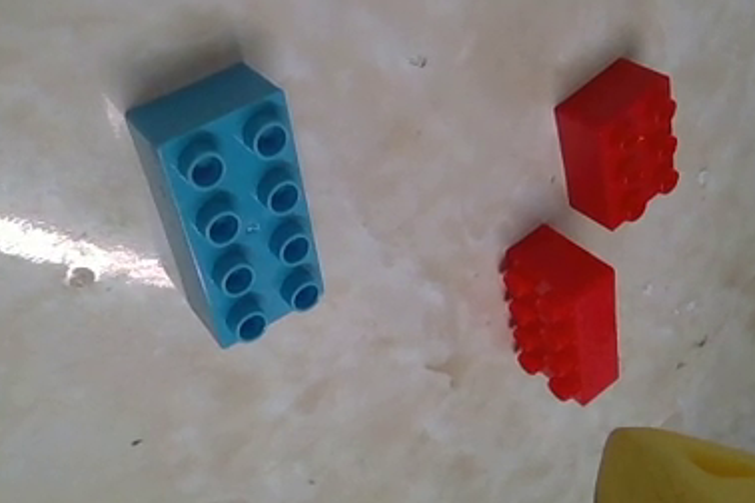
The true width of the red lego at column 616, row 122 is 1.4 inches.
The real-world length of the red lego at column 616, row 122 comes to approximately 2.1 inches.
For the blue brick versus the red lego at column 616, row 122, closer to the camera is the blue brick.
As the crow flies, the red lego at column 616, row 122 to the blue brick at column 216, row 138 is 5.5 inches.
